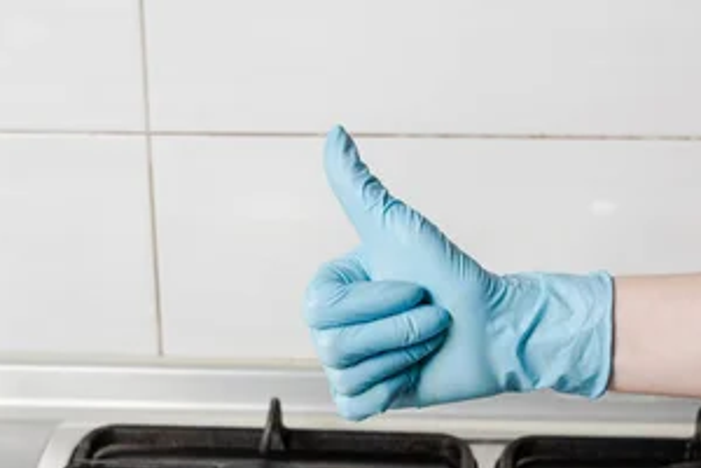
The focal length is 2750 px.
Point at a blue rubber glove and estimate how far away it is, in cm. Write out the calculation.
Position in the image: (442, 312)
Opposite edges: (321, 267), (611, 373)
Apparent size = √((611 - 321)² + (373 - 267)²) = 309 px
Real size ≈ 16.4 cm
Depth = focal length · real size / apparent size = 2750 · 16.4 / 309 = 146.0 cm
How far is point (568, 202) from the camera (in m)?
1.656
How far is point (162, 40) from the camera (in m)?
1.643
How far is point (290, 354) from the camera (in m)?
1.724
